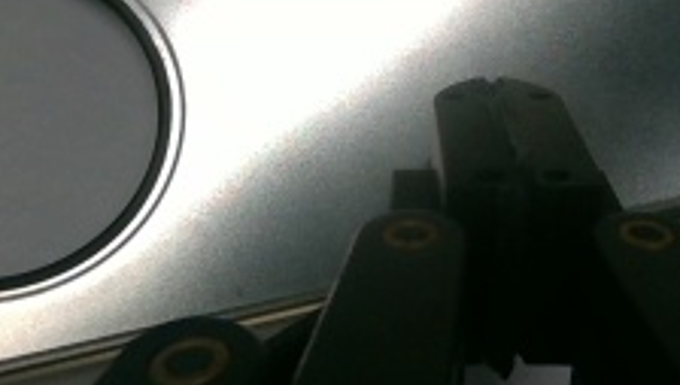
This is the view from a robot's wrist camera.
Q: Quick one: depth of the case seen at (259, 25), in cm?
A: 11.5
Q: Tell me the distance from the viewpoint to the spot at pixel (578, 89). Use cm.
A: 11.2
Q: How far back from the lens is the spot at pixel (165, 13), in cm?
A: 11.5
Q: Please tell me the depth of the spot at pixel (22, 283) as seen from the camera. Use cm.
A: 11.0
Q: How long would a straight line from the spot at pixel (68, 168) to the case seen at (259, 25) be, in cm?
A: 3.8
